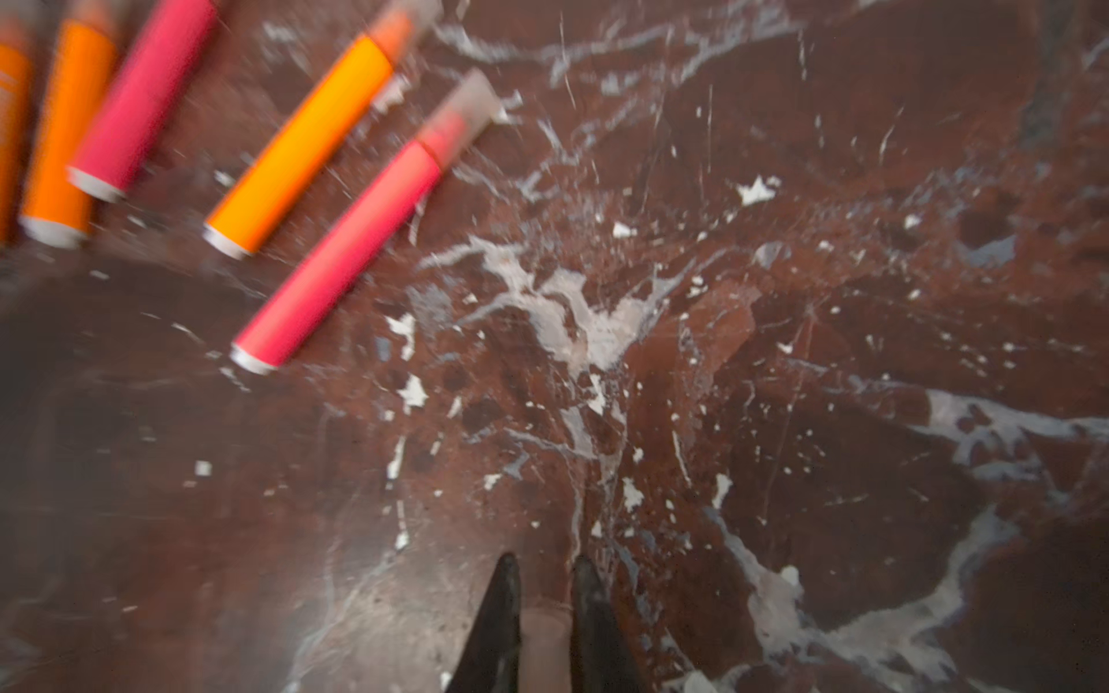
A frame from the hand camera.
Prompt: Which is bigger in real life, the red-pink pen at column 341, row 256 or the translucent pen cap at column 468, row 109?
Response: red-pink pen

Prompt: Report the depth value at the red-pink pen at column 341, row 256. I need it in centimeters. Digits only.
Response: 14.4

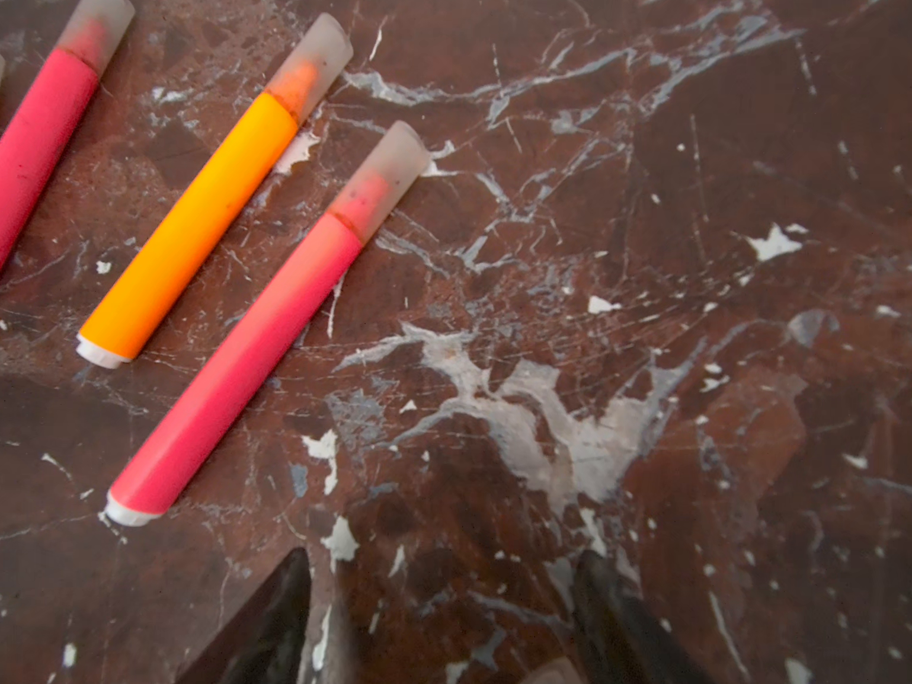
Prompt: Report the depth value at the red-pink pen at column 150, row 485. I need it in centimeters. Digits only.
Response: 10.8

